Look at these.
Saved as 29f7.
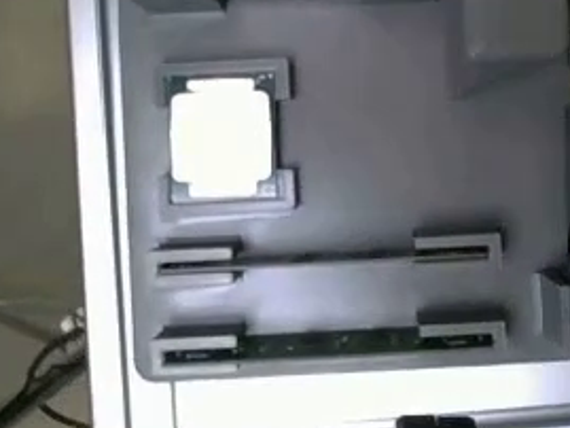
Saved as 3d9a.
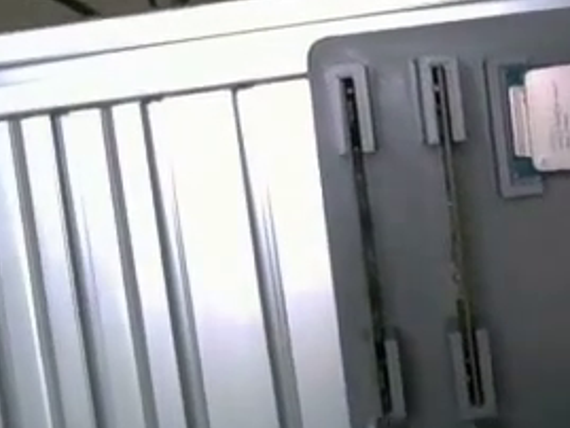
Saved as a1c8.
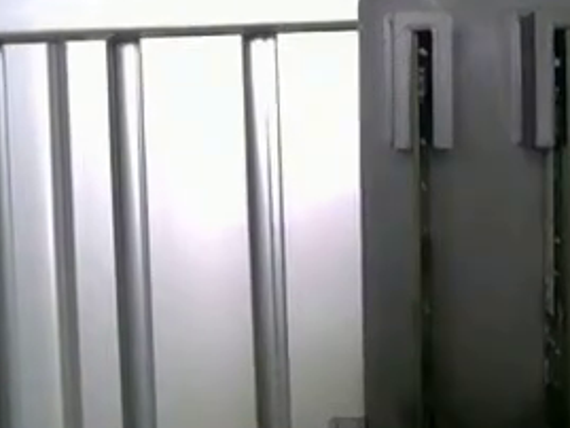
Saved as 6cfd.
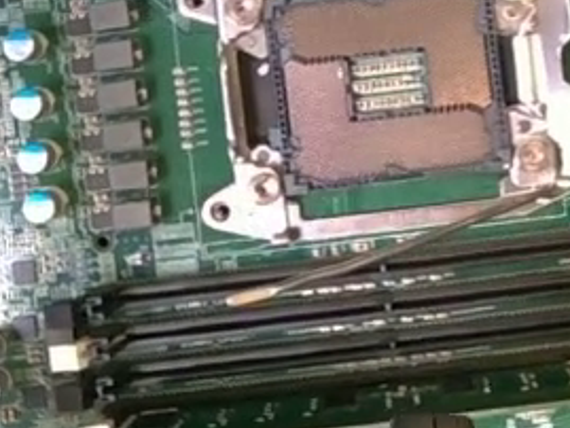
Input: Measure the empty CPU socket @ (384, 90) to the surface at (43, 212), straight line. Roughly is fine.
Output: About 9cm.
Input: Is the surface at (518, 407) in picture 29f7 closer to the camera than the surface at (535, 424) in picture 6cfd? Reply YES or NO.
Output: NO.
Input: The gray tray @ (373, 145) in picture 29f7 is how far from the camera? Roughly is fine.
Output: About 36cm.
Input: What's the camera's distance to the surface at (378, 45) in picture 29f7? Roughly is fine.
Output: About 36cm.
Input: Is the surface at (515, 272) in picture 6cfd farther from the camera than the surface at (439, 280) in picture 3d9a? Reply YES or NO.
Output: NO.
